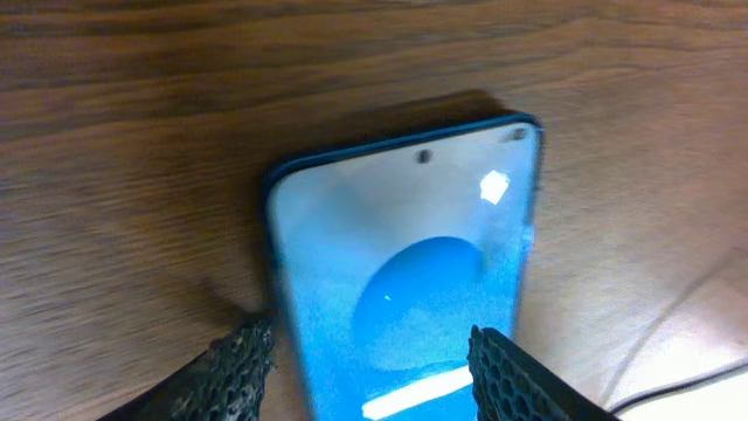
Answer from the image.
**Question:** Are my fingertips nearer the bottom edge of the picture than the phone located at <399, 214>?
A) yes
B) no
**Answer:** A

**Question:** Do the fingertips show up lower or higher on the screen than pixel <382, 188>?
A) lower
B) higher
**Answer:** A

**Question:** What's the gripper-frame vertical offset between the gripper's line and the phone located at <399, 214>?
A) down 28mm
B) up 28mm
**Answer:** B

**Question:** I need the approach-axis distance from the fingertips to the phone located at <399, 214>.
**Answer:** 18mm

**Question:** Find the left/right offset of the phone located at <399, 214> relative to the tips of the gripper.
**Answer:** right 7mm

